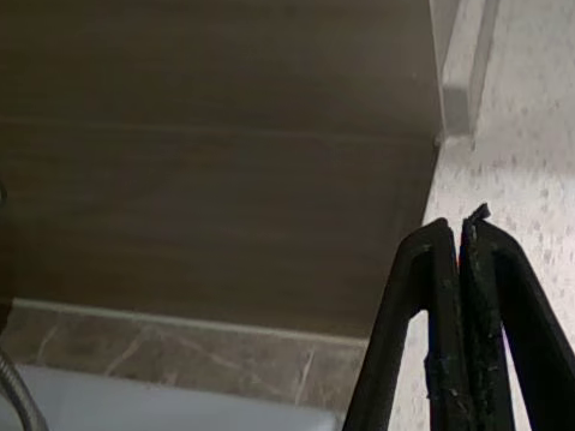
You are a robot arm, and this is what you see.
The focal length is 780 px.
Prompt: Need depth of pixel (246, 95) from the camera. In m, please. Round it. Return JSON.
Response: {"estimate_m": 0.48}

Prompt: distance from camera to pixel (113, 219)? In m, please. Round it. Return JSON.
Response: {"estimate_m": 0.63}

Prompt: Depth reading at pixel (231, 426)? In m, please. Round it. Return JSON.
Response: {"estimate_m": 0.63}

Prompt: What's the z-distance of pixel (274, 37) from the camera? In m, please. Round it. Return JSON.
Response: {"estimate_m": 0.43}

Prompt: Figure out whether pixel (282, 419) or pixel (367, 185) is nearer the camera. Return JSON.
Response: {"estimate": "pixel (367, 185)"}

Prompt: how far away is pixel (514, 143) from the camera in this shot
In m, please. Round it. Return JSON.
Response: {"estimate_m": 0.44}

